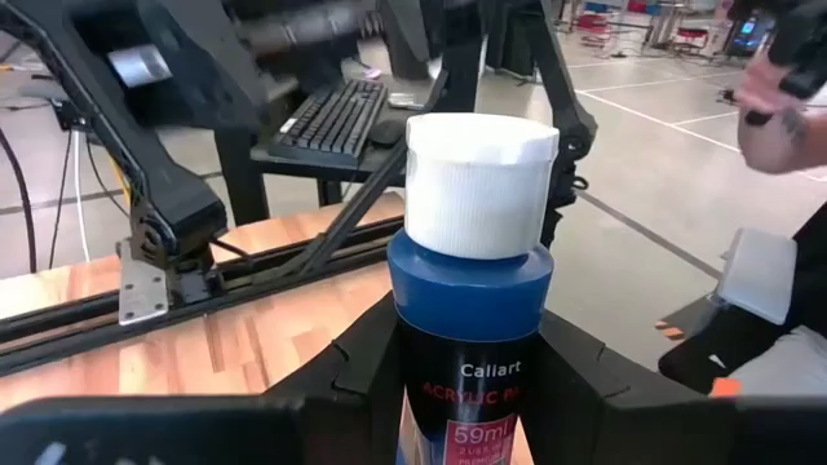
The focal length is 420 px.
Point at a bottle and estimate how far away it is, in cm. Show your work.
Location: (469, 260)
Edges: (393, 287), (545, 293)
Span in the image = sqrt((545 - 393)^2 + (293 - 287)^2) = 152 px
True span ≈ 2.8 cm
Depth = focal length * true span / span in the image = 420 * 2.8 / 152 = 7.7 cm
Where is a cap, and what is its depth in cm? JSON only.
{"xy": [481, 156], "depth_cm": 6.5}
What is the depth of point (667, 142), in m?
3.270
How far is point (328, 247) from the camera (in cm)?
55.8
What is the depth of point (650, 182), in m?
2.695
